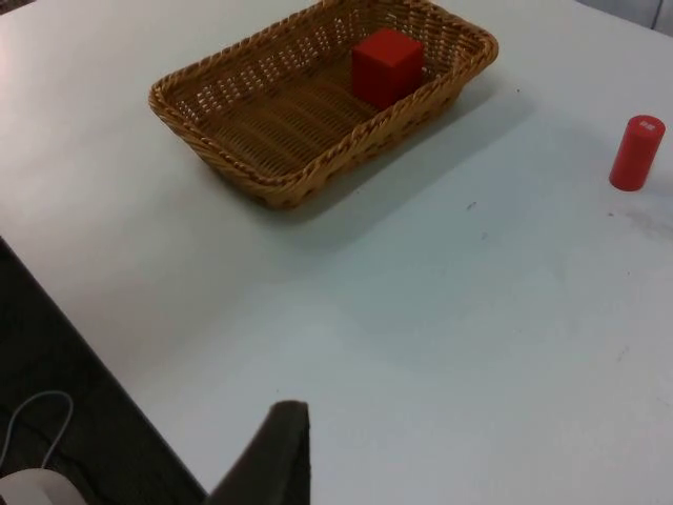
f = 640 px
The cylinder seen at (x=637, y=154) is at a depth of 52.1 cm.
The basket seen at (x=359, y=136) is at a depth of 53.2 cm.
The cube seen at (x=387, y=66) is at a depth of 58.1 cm.
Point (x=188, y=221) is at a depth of 55.9 cm.
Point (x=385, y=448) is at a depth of 41.1 cm.
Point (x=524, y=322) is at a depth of 46.9 cm.
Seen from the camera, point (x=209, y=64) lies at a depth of 59.9 cm.
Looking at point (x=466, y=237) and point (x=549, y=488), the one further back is point (x=466, y=237).
